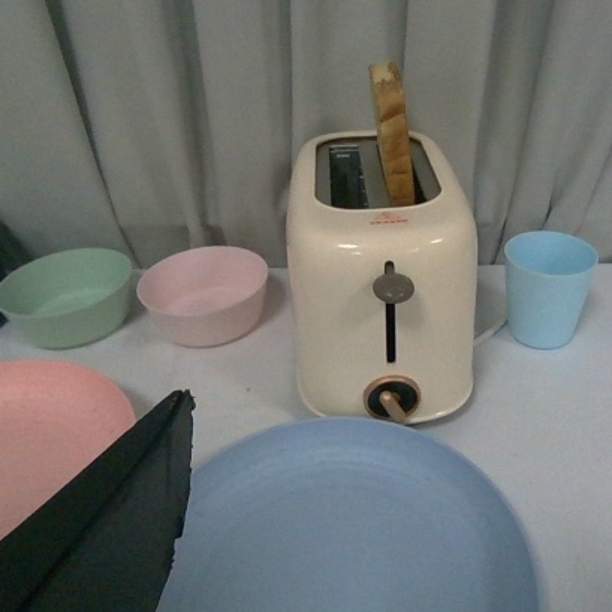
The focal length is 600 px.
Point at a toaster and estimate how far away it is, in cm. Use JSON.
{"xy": [382, 274], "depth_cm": 36.4}
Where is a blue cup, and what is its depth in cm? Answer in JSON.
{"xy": [545, 306], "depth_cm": 48.7}
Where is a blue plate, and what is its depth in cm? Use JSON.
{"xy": [328, 513], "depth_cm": 37.0}
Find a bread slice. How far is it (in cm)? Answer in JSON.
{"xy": [385, 74], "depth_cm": 41.2}
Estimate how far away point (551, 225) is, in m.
0.59
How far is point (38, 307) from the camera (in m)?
0.56
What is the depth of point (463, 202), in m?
0.41
